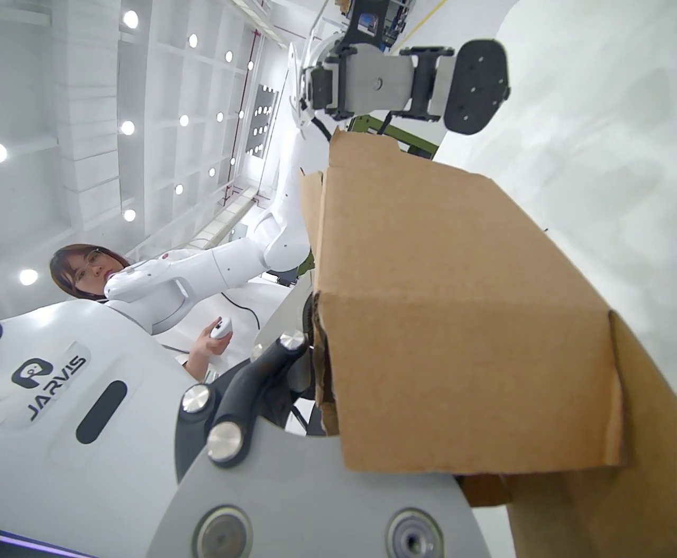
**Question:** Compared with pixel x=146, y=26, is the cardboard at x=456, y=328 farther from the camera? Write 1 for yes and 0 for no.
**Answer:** 0

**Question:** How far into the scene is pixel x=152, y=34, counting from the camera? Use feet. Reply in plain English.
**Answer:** From the lens, pixel x=152, y=34 is about 11.0 feet away.

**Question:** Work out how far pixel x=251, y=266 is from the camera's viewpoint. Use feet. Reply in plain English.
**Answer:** Pixel x=251, y=266 has a depth from the camera of 1.7 feet.

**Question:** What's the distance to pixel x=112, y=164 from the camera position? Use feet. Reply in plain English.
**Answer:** The distance between the lens and pixel x=112, y=164 is 12.5 feet.

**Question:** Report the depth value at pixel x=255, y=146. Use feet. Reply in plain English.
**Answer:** In this image, the depth of pixel x=255, y=146 is roughly 21.0 feet.

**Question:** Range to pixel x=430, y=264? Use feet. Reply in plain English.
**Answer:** Pixel x=430, y=264 has a depth from the camera of 0.2 feet.

